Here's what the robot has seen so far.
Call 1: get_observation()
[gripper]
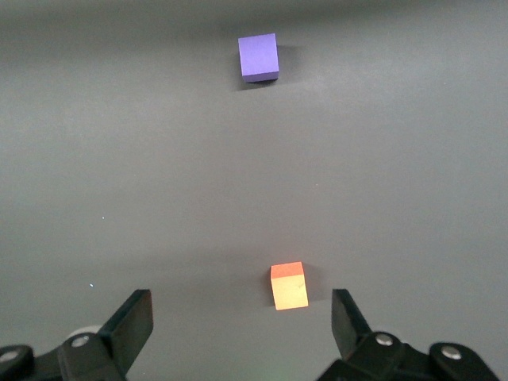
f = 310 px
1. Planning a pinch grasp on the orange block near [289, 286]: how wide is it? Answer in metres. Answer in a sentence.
That'd be about 0.064 m.
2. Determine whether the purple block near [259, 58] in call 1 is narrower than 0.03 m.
No
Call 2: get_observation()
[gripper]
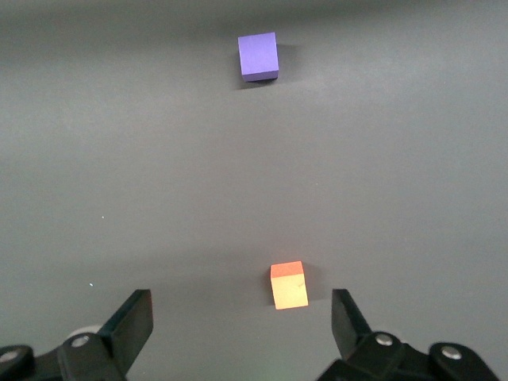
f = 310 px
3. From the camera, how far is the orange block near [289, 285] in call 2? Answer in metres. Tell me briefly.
Looks like 0.577 m.
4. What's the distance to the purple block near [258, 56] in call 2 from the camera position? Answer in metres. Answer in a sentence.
The depth is 0.514 m.
